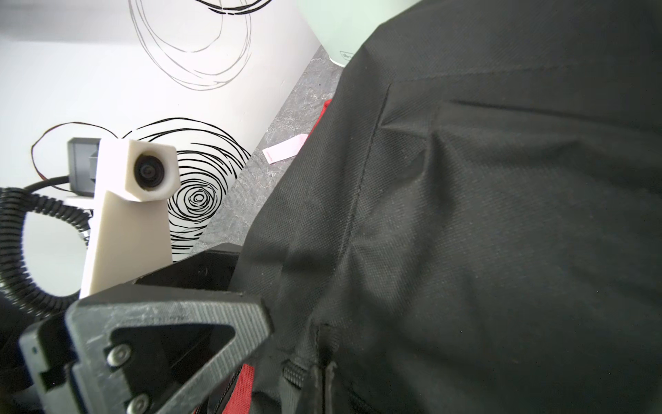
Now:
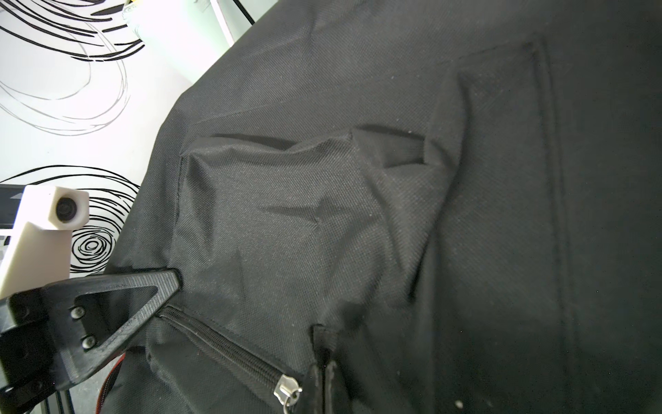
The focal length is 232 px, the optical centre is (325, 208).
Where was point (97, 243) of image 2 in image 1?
[203, 197]
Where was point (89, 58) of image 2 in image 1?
[223, 10]
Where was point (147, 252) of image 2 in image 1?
[297, 263]
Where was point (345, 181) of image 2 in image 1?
out of view
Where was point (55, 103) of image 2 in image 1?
[189, 55]
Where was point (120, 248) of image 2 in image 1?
[262, 245]
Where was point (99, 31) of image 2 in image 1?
out of view
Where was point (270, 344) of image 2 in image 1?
out of view
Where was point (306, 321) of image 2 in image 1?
out of view
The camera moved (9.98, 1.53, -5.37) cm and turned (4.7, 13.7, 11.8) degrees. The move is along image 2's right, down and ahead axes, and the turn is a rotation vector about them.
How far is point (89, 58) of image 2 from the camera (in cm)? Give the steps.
Match in image 1: (223, 10)
Lens distortion: small, but non-square pixels can throw off triangulation
Depth ≈ 42.8 cm
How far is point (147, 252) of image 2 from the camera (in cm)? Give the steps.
Match in image 1: (297, 263)
Lens distortion: small
Corrected for the turn = (297, 263) rotated by (-4.7, -13.7, -11.8) degrees = (252, 298)
Parallax in x = 252 − 147 = 105 px
Pixels from centre = 252 − 325 = -73 px
Depth = (focal length × move right − pixels from centre × move ahead) ÷ parallax = (232 × 9.98 − (-73) × (-5.37)) ÷ 105 = (2315.36 − 392.01) ÷ 105 = 1923.35 ÷ 105 = 18.3 cm
